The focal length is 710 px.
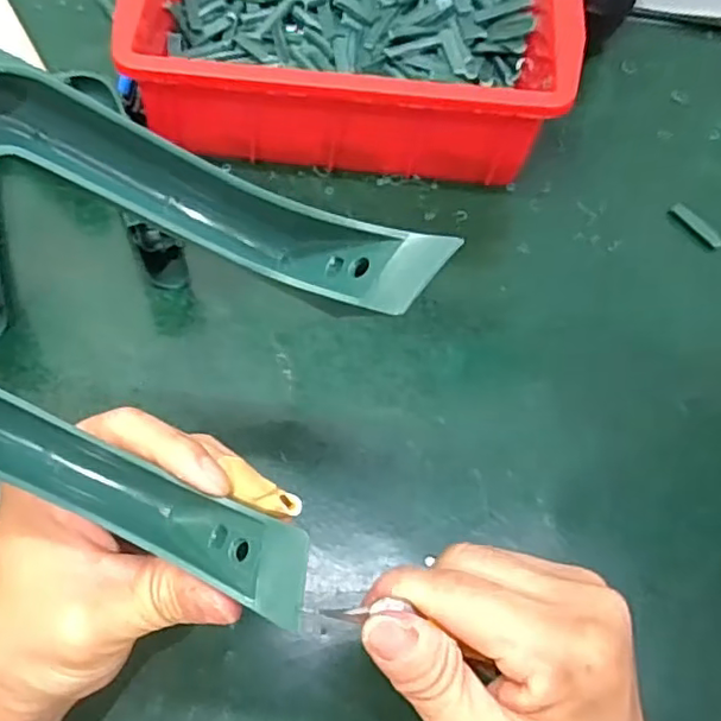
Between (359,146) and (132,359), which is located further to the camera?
(359,146)

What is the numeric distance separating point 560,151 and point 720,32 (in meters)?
0.167

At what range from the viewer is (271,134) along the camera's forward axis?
425mm

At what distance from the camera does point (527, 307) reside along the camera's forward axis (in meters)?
0.413

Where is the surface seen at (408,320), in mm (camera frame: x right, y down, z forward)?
(26, -22, 416)

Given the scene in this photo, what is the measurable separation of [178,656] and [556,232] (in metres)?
0.314

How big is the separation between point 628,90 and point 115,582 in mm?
449

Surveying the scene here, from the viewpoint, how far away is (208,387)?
1.209 ft

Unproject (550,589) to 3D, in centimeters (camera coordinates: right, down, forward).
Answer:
(6.0, 7.4, 23.1)

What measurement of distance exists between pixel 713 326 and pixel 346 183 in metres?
0.223

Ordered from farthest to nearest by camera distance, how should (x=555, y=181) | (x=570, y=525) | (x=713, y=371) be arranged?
(x=555, y=181), (x=713, y=371), (x=570, y=525)

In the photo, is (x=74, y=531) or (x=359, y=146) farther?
(x=359, y=146)

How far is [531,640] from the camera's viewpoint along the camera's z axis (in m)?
0.214

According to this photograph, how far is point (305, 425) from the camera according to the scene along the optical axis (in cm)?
36.4

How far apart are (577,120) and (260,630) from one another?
1.202 feet

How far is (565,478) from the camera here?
0.367 meters

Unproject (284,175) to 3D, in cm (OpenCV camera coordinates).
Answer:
(-4.8, -11.3, 43.8)

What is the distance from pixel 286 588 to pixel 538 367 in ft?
0.775

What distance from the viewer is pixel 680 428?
1.276ft

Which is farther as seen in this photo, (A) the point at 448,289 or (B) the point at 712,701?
(A) the point at 448,289

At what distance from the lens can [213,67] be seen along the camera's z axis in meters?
0.395

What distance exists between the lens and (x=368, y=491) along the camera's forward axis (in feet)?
1.155

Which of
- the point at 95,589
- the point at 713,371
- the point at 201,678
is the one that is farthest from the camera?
the point at 713,371
